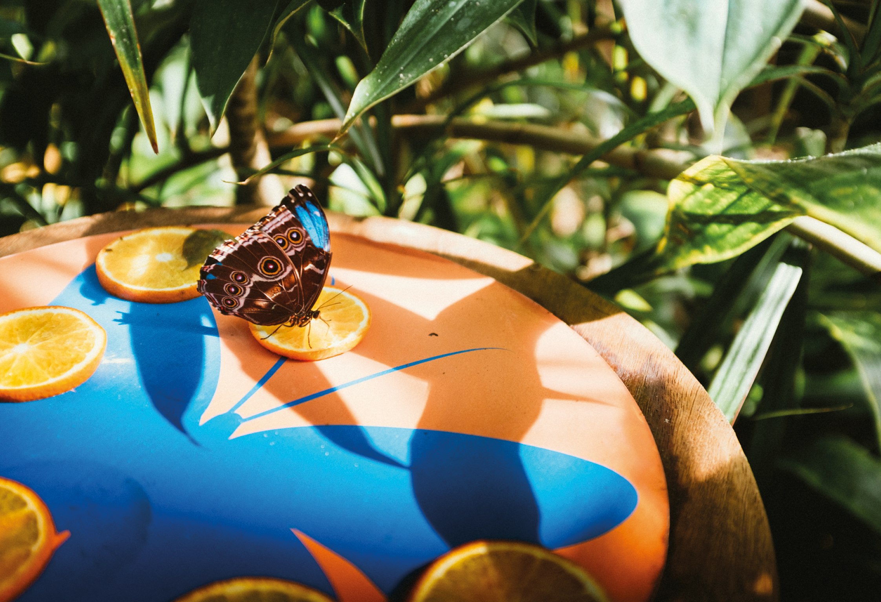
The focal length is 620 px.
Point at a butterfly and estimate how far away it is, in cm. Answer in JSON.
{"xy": [273, 265], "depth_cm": 33.9}
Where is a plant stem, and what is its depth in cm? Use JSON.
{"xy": [508, 135], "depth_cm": 56.0}
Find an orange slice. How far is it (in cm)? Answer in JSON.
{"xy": [320, 329], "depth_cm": 35.6}
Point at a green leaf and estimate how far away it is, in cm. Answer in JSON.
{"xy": [753, 341], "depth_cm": 39.0}
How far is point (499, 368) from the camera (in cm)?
35.1
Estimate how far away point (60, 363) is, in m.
0.320
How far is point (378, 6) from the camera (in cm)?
45.9
